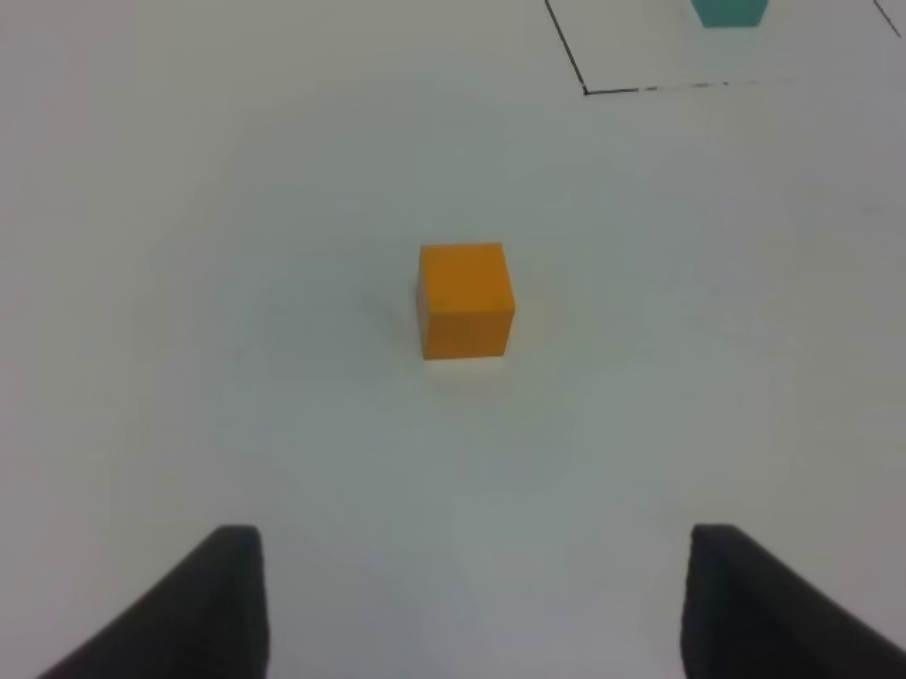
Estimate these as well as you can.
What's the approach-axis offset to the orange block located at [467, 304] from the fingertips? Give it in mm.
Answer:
~259 mm
